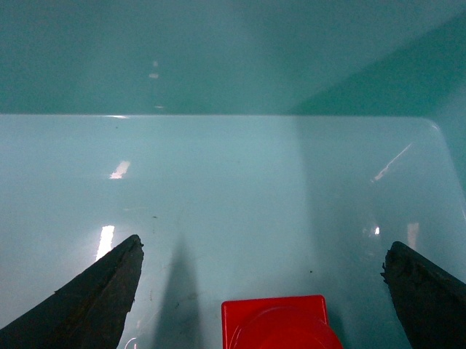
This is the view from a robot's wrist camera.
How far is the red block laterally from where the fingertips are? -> right by 0.2cm
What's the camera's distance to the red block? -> 7.2cm
